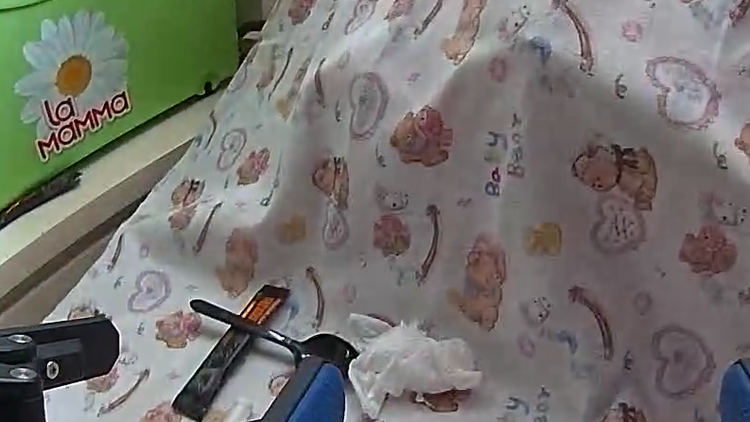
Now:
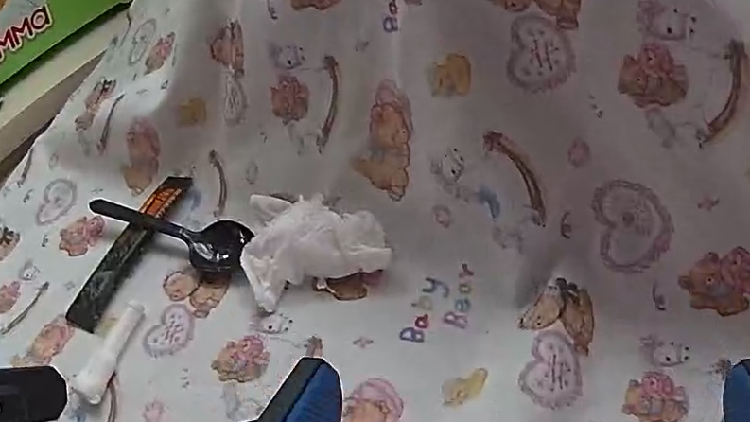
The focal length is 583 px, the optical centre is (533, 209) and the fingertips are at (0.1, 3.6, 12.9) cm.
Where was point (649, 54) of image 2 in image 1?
[707, 234]
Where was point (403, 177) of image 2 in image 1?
[493, 313]
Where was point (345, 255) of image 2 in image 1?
[441, 375]
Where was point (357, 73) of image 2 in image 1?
[458, 223]
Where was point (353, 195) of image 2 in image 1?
[447, 324]
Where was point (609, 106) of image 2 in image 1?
[671, 270]
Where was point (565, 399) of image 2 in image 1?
out of view
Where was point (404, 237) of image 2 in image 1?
[492, 363]
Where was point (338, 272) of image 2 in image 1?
[434, 388]
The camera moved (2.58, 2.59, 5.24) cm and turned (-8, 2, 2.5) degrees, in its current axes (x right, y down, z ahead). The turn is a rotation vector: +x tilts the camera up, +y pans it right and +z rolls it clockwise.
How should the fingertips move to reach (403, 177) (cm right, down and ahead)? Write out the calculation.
In image 1: (493, 313)
Lens distortion: small
Without the rotation = (493, 313) rotated by (8, -2, -2.5) degrees = (476, 233)
Shift in x = 476 - 403 = 73 px
Pixels from centre = 476 - 533 = -57 px
Depth = (focal length × move right - pixels from centre × move ahead) / shift = (583 × 2.58 - (-57) × 5.24) / 73 = (1504.14 - (-298.68)) / 73 = 1802.82 / 73 = 24.7 cm
Right of the camera = (x - centre x) × depth / focal length = (403 - 533) × 24.7 / 583 = -5.5 cm
Down from the camera = (y - centre y) × depth / focal length = (177 - 209) × 24.7 / 583 = -1.4 cm
From the fingertips = (right, down, depth) - fingertips = (-5.5, -1.4, 24.7) - (0.1, 3.6, 12.9) = (-5.6, -5.0, 11.8) cm
Between the fingers? no
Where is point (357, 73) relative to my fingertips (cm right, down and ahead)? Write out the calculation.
In image 1: (458, 223)
Lens distortion: too large to triangulate
Estimated depth ≈ 23.2 cm
Right of the camera ≈ -7.4 cm
Down from the camera ≈ -5.7 cm
From the fingertips = (right, down, depth) - fingertips = (-7.4, -5.7, 23.2) - (0.1, 3.6, 12.9) = (-7.5, -9.3, 10.3) cm
Between the fingers? no
